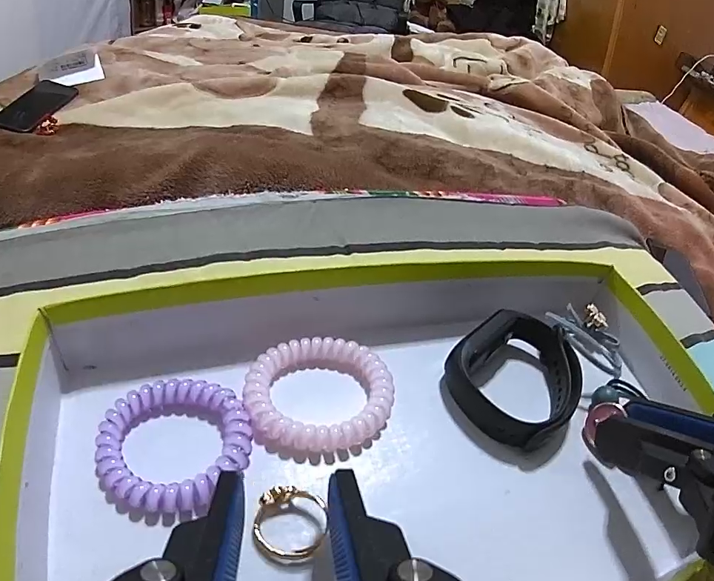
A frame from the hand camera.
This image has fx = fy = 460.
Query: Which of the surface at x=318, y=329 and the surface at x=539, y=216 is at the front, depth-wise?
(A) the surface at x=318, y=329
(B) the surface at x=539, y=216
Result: A
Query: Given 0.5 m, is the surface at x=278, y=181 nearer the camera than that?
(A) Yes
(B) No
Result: A
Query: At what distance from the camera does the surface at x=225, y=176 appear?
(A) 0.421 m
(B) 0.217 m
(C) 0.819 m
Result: A
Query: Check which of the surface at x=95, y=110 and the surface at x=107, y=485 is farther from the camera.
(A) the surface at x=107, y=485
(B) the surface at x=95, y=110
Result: B
